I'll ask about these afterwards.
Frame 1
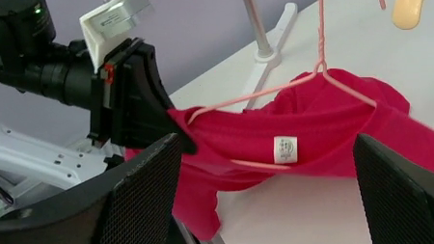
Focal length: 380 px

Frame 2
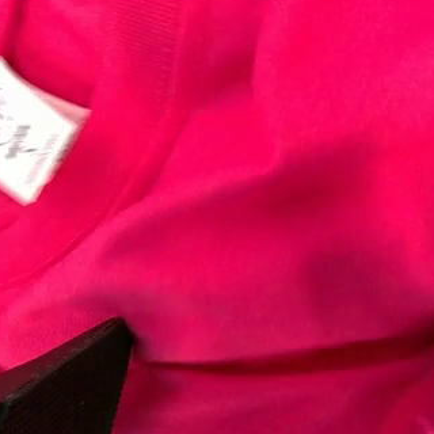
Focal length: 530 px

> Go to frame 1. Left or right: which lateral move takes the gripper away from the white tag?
left
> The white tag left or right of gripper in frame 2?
left
